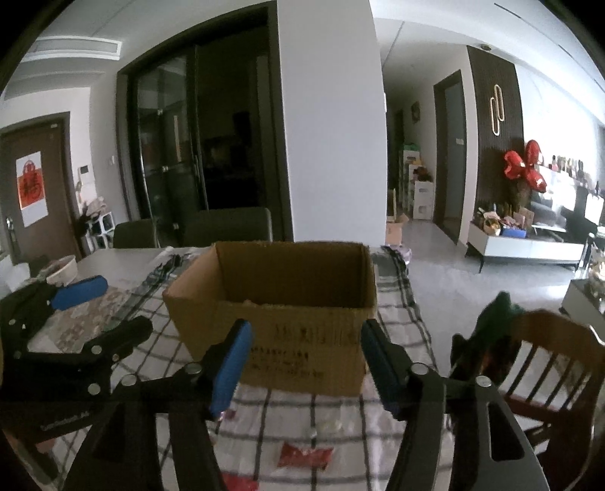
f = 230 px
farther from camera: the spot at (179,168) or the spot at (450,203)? spot at (450,203)
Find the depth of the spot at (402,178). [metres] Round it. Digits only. 3.5
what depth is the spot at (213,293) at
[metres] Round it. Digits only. 0.3
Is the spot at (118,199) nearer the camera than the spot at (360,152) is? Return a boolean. false
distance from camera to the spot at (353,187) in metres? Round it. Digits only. 1.3
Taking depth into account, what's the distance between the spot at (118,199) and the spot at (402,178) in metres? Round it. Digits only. 4.0
